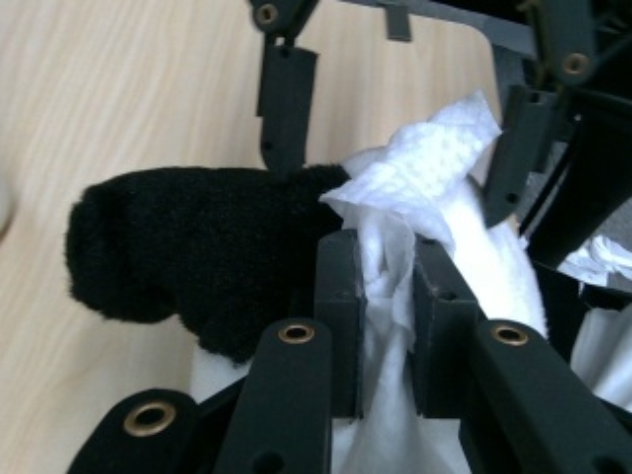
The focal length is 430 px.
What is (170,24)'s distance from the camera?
0.34m

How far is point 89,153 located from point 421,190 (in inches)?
9.83

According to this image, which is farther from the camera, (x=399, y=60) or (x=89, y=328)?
(x=399, y=60)

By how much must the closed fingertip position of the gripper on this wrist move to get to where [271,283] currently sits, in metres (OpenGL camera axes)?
(-0.026, -0.004, 0.007)

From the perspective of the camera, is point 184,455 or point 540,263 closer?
point 184,455

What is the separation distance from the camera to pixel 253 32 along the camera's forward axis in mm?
341

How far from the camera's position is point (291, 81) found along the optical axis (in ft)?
0.41

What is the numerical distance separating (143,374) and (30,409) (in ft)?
0.17

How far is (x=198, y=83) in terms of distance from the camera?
311mm

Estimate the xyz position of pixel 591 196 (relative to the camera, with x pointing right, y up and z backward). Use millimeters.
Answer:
(274, 40, -410)

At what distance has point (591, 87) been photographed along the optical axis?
30.1cm

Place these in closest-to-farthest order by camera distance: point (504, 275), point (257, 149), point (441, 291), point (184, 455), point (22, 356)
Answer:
point (184, 455) → point (441, 291) → point (504, 275) → point (22, 356) → point (257, 149)

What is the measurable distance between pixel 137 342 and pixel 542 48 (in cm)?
21.7

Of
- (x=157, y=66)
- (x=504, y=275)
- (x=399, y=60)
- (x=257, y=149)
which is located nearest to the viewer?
(x=504, y=275)

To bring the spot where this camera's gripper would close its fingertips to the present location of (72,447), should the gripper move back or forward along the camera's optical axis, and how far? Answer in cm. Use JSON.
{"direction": "forward", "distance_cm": 8.9}

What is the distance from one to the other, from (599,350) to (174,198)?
1.229 ft

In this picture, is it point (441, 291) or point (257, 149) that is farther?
point (257, 149)

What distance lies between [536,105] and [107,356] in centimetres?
21.9

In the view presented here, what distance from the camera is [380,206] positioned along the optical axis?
86 mm

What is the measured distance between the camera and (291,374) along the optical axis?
0.198 feet

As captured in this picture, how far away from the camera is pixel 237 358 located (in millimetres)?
108

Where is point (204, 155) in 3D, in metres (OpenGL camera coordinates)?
(-0.072, 0.053, -0.283)

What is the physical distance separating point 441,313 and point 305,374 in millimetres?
26

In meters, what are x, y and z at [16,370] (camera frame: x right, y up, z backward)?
(-0.145, -0.065, -0.214)

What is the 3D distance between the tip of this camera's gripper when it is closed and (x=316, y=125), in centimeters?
21.0

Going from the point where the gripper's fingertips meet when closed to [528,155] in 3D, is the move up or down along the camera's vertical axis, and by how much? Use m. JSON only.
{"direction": "up", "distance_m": 0.030}

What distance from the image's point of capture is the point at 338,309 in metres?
0.07
